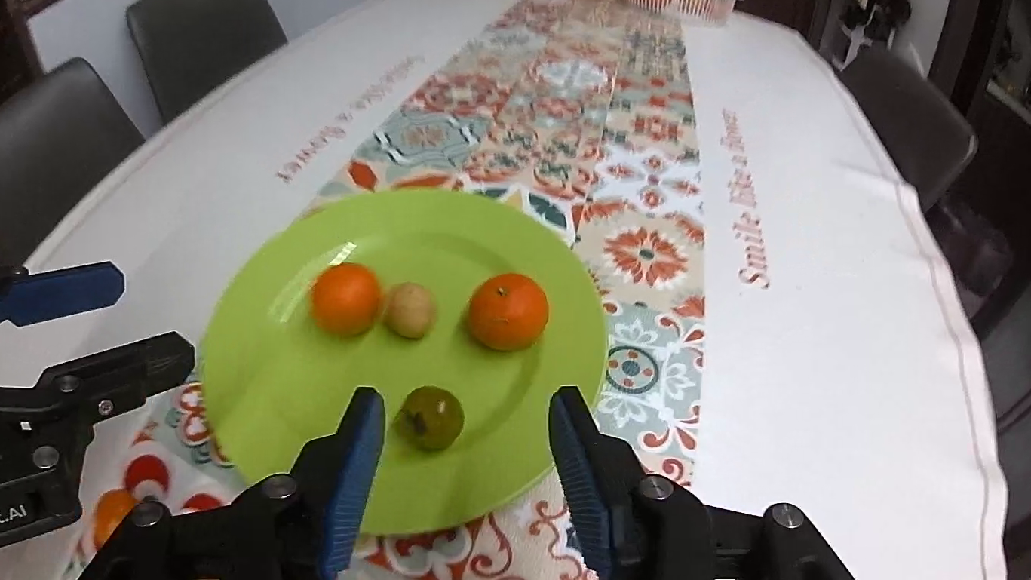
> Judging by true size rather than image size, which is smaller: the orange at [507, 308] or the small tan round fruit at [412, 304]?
the small tan round fruit
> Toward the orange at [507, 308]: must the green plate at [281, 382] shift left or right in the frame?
right
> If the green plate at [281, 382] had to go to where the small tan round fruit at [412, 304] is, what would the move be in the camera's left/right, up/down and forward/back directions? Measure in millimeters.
right 71 millimeters, up 43 millimeters, forward 10 millimeters
